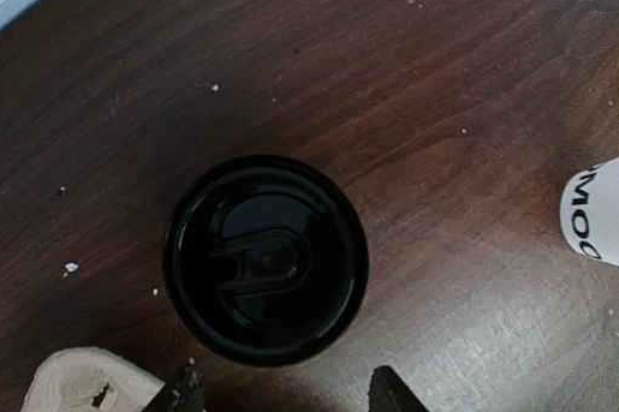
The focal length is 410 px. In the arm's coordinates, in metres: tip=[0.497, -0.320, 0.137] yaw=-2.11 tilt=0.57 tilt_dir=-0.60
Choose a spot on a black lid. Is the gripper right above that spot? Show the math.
Black lid: pixel (267, 248)
Spot straight below the gripper: (279, 325)
Error right in the image ≈ -0.006 m
Error up in the image ≈ 0.033 m
Image right, in the arm's axes = (cos(yaw), sin(yaw)) = (cos(-2.11), sin(-2.11)) = (-0.513, -0.858)
Image up, in the arm's axes = (-sin(yaw), cos(yaw)) = (0.858, -0.513)
Move = error right × image right + error up × image up = -0.006 × (-0.513, -0.858) + 0.033 × (0.858, -0.513) = (0.031, -0.012) m
Target = tip + move = (0.497, -0.320) + (0.031, -0.012) = (0.528, -0.332) m
Length of the move = √(0.031² + (-0.012)²) = 0.033 m
Lined up (within 0.02 m)? 0.033 ≥ 0.02, so no
